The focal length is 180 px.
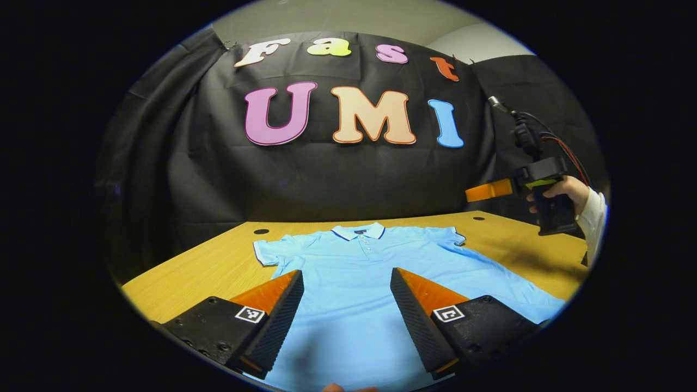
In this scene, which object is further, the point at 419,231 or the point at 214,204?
the point at 214,204

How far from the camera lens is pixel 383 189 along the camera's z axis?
0.659m

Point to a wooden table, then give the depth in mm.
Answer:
[218, 261], 274 mm

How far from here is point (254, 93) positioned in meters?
0.559

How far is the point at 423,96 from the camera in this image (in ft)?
2.060

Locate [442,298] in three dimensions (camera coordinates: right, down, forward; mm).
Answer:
(60, 70, 82)

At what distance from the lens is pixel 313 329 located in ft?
0.449

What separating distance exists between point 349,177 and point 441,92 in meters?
0.710

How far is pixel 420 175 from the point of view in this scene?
663mm

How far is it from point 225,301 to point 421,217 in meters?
0.703

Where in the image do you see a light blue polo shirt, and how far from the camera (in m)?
[359, 283], 0.234 m

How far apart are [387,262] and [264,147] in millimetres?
622

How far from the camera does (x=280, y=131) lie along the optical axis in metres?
0.593

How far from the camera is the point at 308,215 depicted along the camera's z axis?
2.149 ft

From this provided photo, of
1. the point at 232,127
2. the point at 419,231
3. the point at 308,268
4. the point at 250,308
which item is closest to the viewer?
the point at 250,308

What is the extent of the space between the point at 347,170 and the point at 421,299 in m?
0.589

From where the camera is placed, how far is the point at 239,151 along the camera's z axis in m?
0.587

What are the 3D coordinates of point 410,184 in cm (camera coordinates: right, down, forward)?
(24.7, -7.3, 66.5)

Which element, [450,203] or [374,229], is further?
[450,203]
